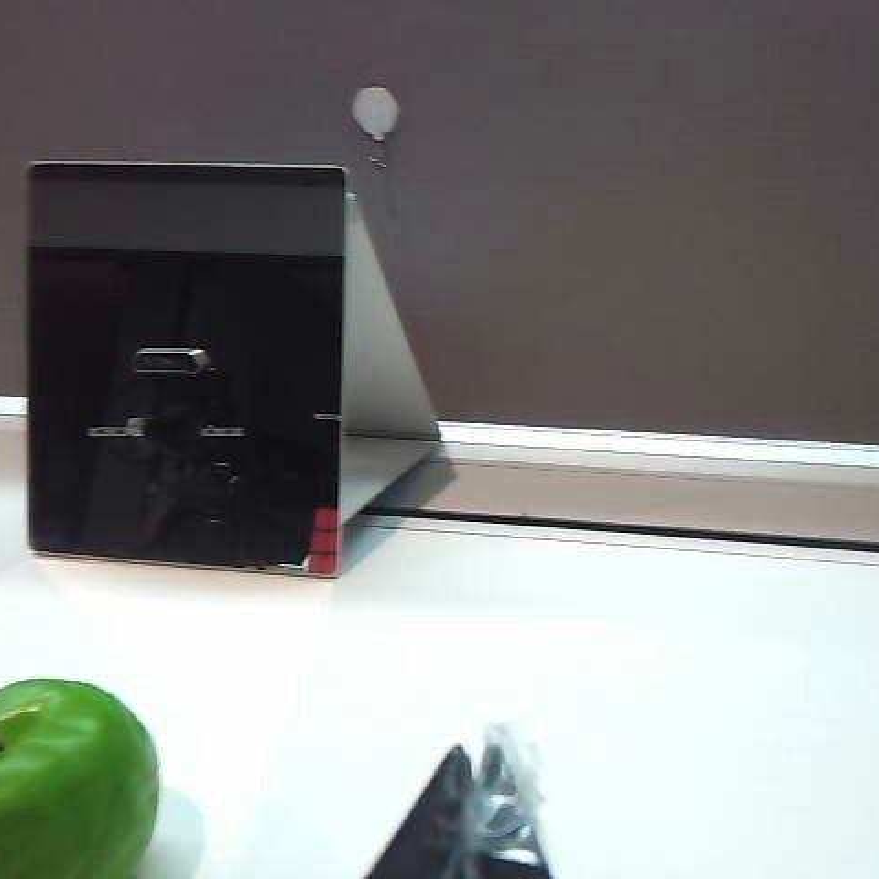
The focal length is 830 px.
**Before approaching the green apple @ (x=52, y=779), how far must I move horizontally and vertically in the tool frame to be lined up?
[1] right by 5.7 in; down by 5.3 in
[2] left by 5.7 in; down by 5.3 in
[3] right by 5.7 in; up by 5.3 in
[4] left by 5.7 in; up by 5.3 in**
[2] left by 5.7 in; down by 5.3 in

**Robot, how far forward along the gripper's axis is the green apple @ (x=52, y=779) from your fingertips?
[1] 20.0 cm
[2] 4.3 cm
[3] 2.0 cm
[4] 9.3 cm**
[4] 9.3 cm

